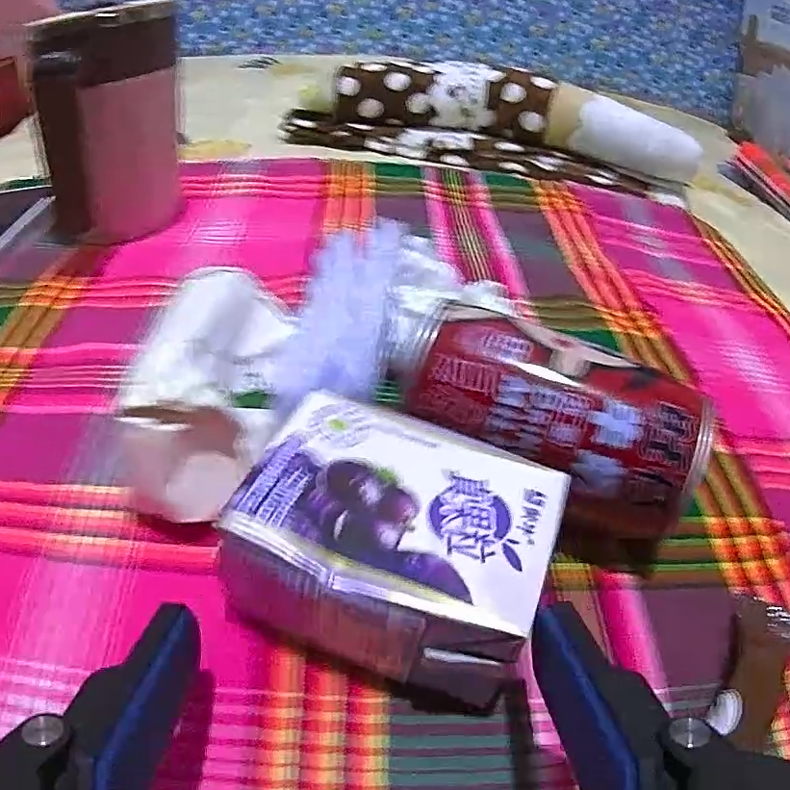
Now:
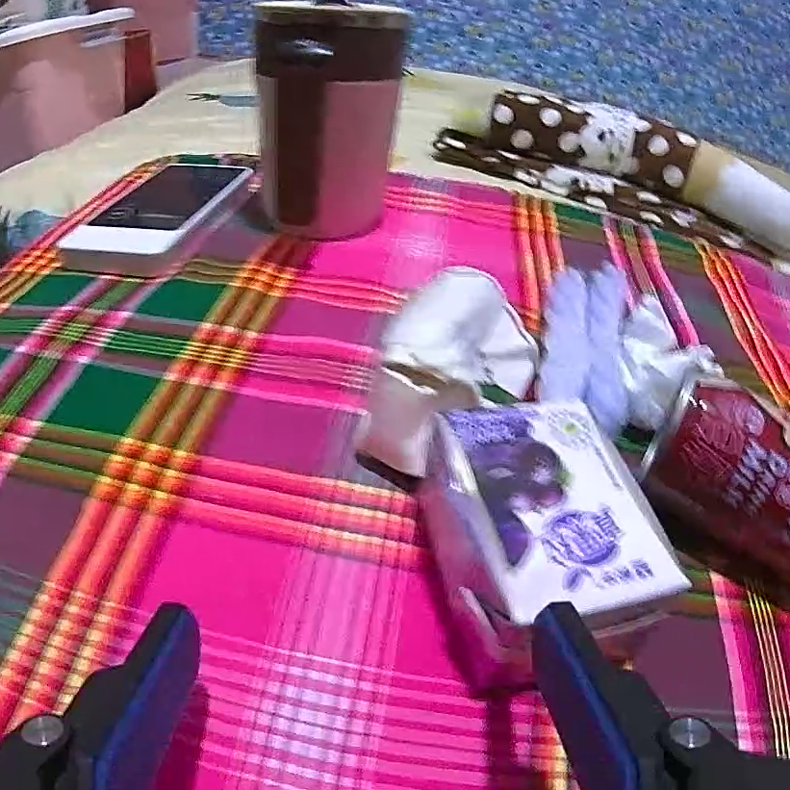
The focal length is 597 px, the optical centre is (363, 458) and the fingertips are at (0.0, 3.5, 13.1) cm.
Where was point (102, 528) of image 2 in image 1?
out of view
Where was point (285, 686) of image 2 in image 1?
[8, 694]
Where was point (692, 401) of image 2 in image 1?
[435, 341]
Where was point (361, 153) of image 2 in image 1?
[139, 151]
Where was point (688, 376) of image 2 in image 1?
[436, 314]
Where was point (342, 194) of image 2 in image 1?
[125, 195]
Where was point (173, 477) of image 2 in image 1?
out of view
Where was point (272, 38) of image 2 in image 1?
[35, 55]
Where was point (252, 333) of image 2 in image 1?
[30, 350]
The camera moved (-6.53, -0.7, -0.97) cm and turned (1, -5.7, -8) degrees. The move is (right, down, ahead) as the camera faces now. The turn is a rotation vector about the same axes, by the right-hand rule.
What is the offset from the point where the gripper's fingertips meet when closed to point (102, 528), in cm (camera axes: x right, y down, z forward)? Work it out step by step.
In image 1: out of view, so can't triangulate
Estimated depth ≈ 17.0 cm
Right of the camera ≈ -8.0 cm
Down from the camera ≈ 2.2 cm
From the fingertips = (right, down, depth) − fingertips = (-8.0, 2.2, 17.0) − (0.0, 3.5, 13.1) = (-8.0, -1.3, 3.9) cm
Between the fingers? no
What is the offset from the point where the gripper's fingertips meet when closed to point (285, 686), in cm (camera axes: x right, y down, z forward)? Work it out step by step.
In image 1: (8, 694)
Lens distortion: too large to triangulate
Estimated depth ≈ 14.2 cm
Right of the camera ≈ -2.0 cm
Down from the camera ≈ 5.8 cm
From the fingertips = (right, down, depth) − fingertips = (-2.0, 5.8, 14.2) − (0.0, 3.5, 13.1) = (-2.0, 2.3, 1.1) cm
Between the fingers? no
